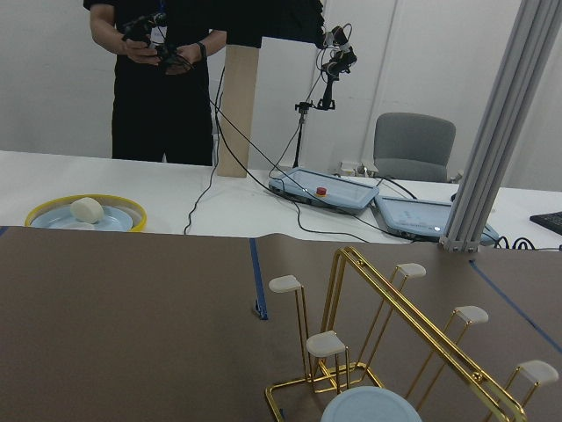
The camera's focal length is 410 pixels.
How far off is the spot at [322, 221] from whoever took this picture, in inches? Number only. 41.2
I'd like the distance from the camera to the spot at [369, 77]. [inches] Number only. 100.5
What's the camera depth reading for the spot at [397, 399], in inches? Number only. 10.8
